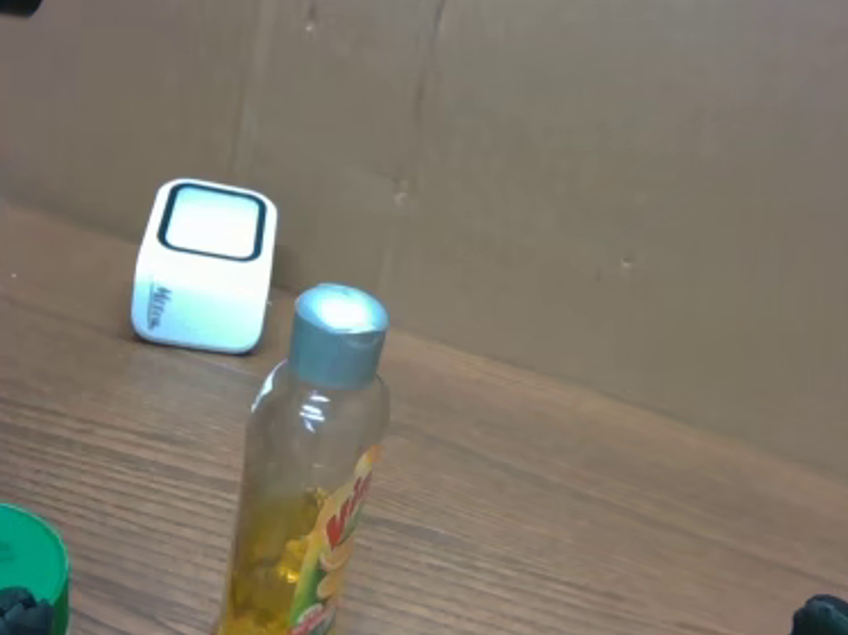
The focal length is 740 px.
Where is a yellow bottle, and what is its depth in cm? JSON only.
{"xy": [320, 407], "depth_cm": 24.0}
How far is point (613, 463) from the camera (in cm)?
53.2
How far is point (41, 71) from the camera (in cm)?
64.5
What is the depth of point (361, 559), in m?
0.377
